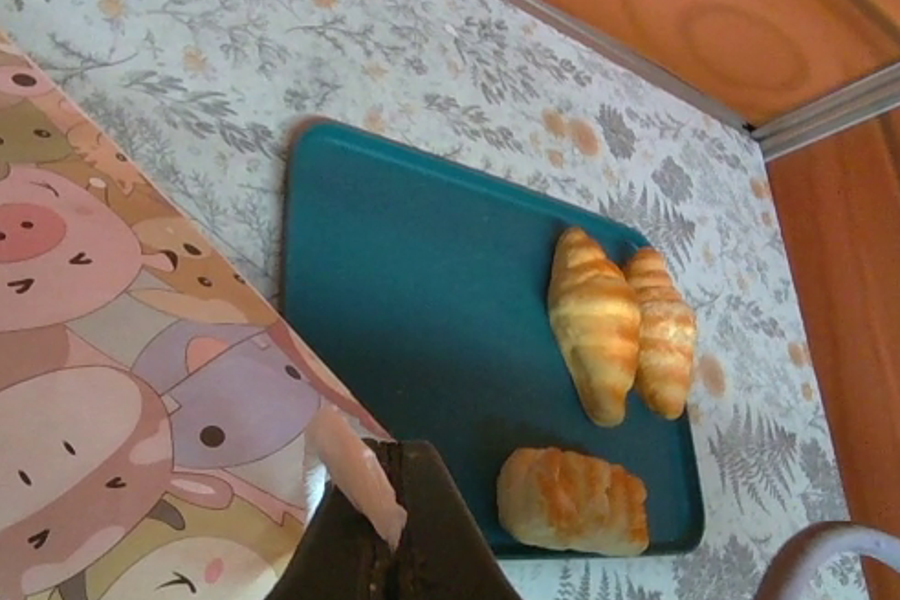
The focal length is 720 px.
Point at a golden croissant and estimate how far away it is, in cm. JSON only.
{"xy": [559, 498], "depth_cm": 43.6}
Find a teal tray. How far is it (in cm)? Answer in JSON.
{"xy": [417, 255], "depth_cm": 49.8}
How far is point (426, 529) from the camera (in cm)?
6.7
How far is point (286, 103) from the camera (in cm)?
48.4
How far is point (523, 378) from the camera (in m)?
0.51
